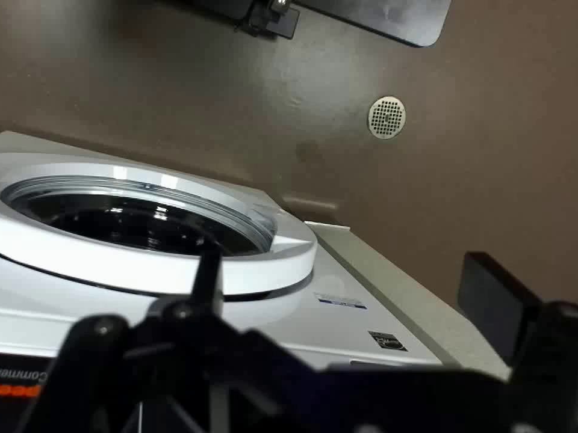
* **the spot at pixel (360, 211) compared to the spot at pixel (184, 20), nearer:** The spot at pixel (184, 20)
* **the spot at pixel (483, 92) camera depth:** 1.48 meters
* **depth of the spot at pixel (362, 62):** 1.33 meters
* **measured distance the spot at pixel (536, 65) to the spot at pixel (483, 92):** 0.20 meters
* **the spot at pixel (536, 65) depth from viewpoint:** 1.50 meters
